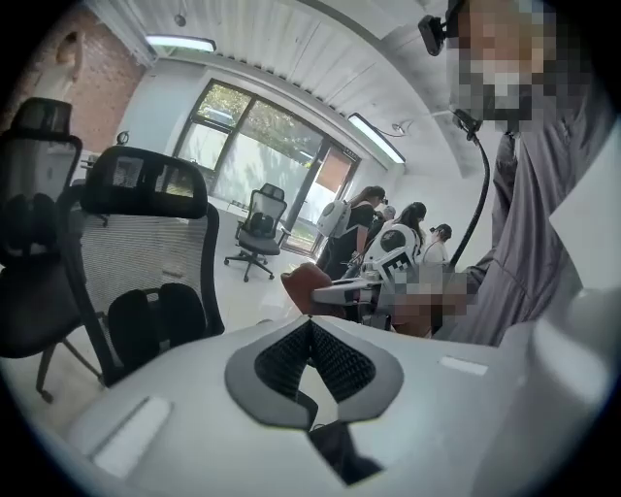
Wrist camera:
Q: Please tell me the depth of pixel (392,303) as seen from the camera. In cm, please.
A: About 21.7 centimetres
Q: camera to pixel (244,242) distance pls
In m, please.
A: About 1.544 metres
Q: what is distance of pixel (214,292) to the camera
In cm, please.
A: About 47.0 centimetres
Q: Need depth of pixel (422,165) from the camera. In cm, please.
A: About 236.8 centimetres
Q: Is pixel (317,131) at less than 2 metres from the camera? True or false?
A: False
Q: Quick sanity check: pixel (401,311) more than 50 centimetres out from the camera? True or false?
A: False
